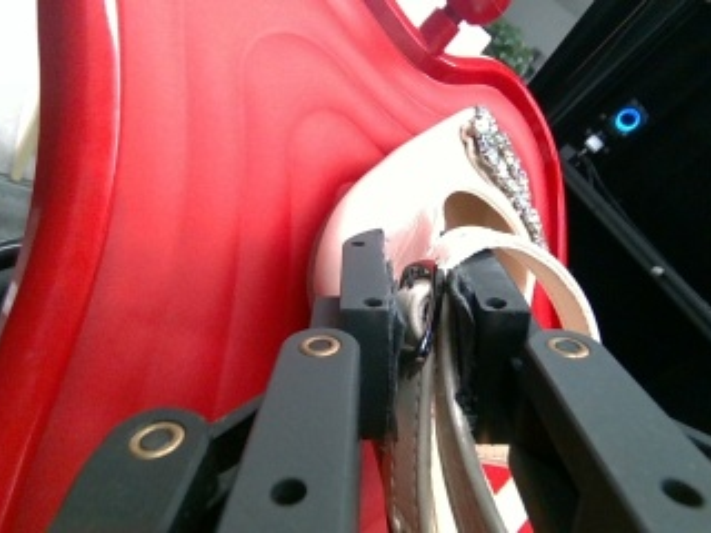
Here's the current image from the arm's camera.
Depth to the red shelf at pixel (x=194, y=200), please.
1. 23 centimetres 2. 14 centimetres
2.

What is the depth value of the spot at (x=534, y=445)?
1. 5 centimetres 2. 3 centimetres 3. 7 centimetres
3.

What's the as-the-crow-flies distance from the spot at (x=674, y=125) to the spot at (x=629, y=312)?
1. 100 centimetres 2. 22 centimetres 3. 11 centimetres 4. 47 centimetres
4.

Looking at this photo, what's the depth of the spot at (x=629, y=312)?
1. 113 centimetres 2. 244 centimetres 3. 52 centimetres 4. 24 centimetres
1.

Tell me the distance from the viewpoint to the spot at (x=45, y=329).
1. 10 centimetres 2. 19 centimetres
1.

